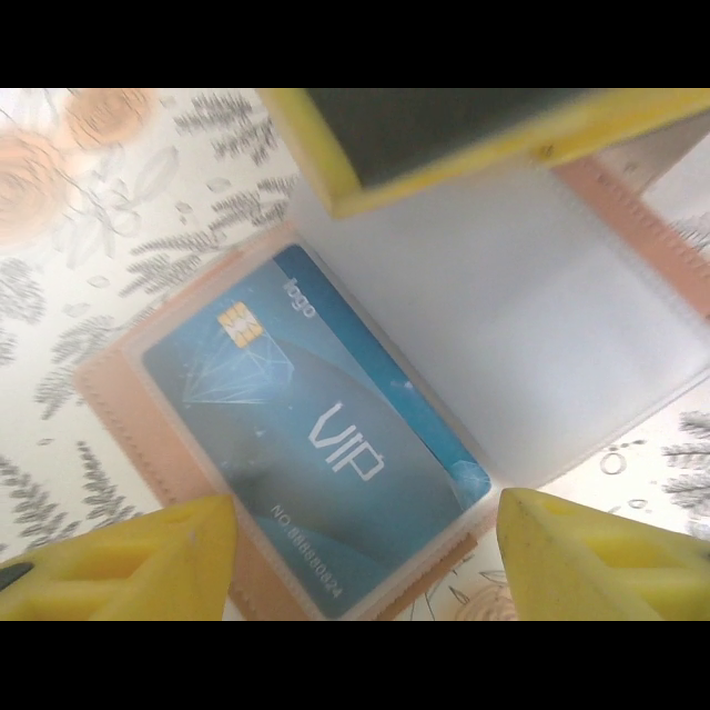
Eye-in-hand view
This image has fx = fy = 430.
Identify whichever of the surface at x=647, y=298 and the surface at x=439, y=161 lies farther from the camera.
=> Of the surface at x=647, y=298 and the surface at x=439, y=161, the more distant from the viewpoint is the surface at x=647, y=298.
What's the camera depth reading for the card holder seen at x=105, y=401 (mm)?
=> Looking through the camera, the card holder seen at x=105, y=401 is about 117 mm away.
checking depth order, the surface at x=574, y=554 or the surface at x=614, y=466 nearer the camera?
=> Of the surface at x=574, y=554 and the surface at x=614, y=466, the lower depth value goes to the surface at x=574, y=554.
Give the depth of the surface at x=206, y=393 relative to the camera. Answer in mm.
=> The estimated depth of the surface at x=206, y=393 from the camera is 116 mm.
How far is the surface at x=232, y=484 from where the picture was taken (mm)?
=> The surface at x=232, y=484 is at a depth of 112 mm.
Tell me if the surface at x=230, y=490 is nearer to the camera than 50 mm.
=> no
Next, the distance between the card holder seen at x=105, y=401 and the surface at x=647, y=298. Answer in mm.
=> A straight line from the card holder seen at x=105, y=401 to the surface at x=647, y=298 would be 157 mm long.
